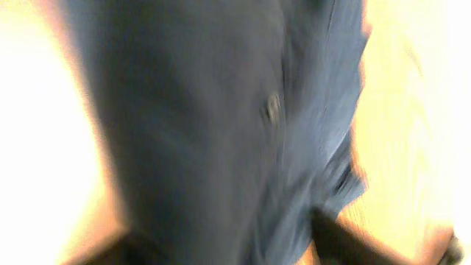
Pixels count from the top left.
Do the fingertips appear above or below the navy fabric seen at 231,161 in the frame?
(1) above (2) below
(2) below
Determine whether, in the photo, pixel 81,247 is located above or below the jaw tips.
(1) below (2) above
(1) below
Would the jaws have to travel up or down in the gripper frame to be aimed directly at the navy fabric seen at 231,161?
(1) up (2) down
(2) down
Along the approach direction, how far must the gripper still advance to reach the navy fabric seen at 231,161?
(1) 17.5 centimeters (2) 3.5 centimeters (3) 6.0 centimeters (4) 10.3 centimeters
(4) 10.3 centimeters
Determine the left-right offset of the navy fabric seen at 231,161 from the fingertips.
0.4 centimeters left.
